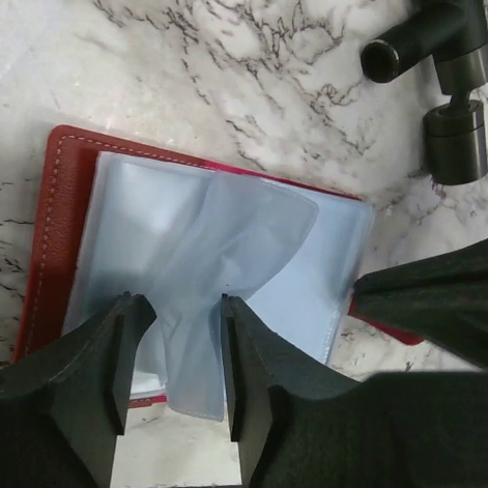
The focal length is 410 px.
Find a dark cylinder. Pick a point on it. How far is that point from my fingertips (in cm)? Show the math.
Where the fingertips would meet: at (177, 305), depth ≈ 14.9 cm
Dark cylinder: at (394, 52), depth ≈ 17.4 cm
Forward = object depth - fingertip depth = 17.4 - 14.9 = 2.5 cm
Right of the fingertips ≈ 9.2 cm
Down from the fingertips ≈ -10.6 cm
Distance = √(forward² + right² + down²) = √(2.5² + 9.2² + (-10.6)²) = 14.3 cm
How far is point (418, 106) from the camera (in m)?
0.222
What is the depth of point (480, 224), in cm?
29.9
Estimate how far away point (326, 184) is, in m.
0.200
